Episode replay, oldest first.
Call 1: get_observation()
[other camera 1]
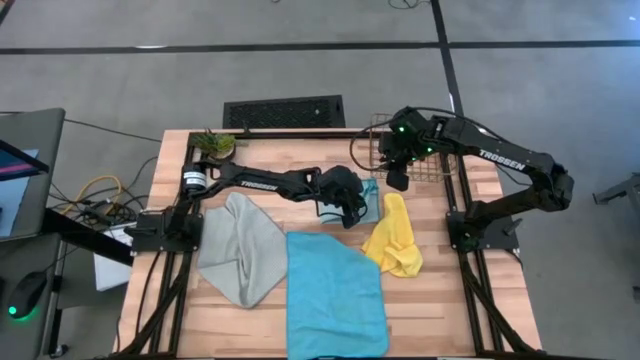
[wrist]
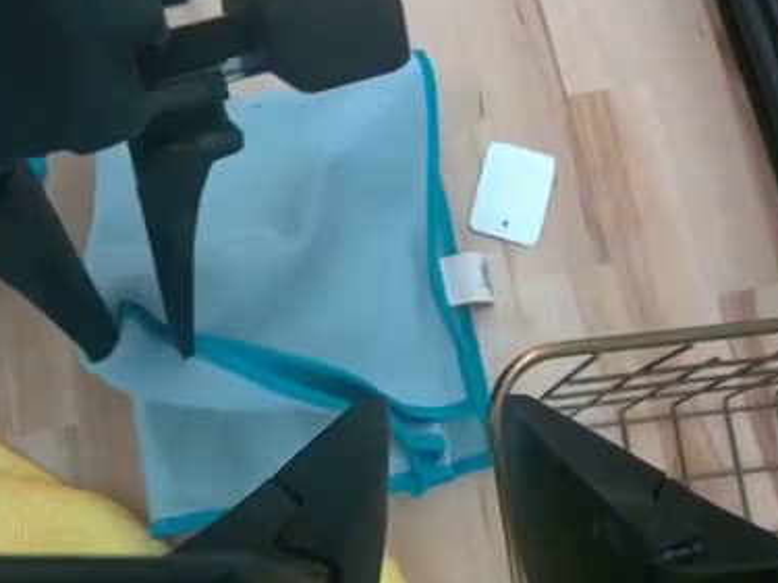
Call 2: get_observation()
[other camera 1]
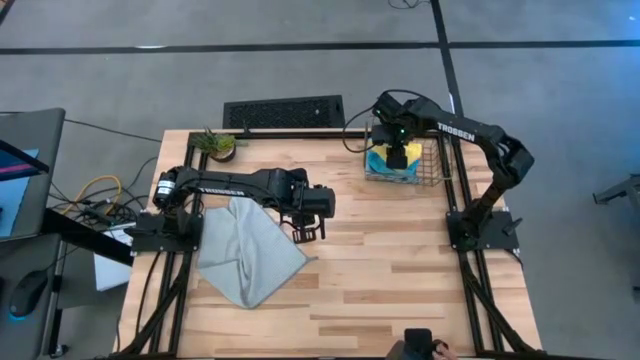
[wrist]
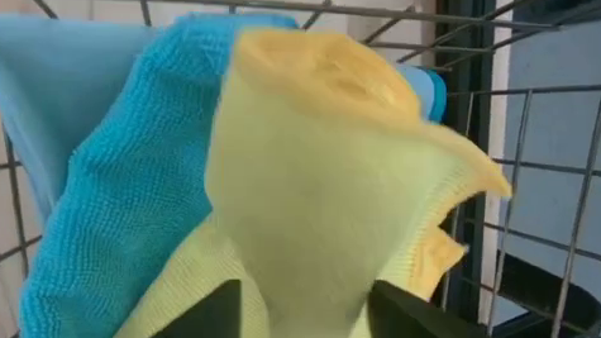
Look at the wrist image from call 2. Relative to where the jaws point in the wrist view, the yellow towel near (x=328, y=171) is 0.03 m up.
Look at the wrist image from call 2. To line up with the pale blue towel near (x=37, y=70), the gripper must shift left.
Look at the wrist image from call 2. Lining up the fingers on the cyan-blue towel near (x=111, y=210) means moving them 0.06 m to the left and 0.01 m up.
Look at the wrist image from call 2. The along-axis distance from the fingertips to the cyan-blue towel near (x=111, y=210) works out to 0.03 m.
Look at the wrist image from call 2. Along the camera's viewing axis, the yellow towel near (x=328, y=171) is 0.09 m out.
